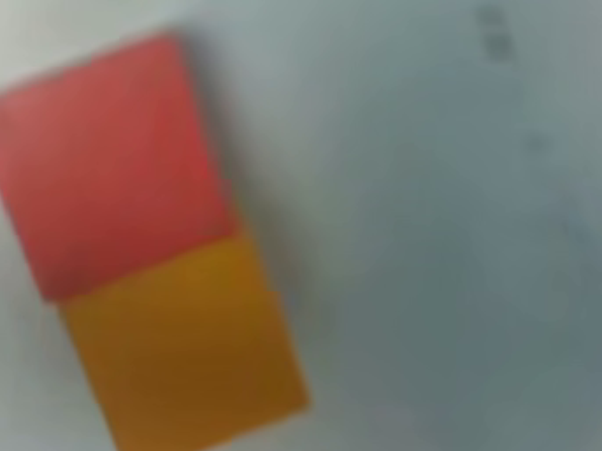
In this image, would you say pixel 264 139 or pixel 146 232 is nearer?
pixel 146 232

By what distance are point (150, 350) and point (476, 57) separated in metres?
0.101

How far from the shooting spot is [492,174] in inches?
9.83

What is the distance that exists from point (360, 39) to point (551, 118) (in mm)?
50

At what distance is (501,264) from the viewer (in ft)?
0.839

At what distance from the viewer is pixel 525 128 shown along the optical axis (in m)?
0.248

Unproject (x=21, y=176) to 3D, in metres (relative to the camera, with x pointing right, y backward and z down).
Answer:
(-0.051, -0.190, -0.009)

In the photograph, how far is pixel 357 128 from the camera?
24.0 centimetres

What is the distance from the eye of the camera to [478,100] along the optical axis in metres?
0.244

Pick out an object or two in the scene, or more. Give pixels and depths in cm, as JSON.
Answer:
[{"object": "red cube", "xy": [107, 160], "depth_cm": 19.2}]

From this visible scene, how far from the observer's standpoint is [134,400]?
0.202 metres

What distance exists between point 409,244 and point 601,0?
70mm

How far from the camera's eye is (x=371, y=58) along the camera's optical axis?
23.6 centimetres

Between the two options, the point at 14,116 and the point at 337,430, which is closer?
the point at 14,116

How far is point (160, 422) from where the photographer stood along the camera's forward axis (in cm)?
20.3

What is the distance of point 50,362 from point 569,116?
13.2 centimetres

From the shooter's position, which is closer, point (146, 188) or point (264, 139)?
point (146, 188)

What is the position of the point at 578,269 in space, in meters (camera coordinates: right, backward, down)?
(0.066, -0.260, 0.010)
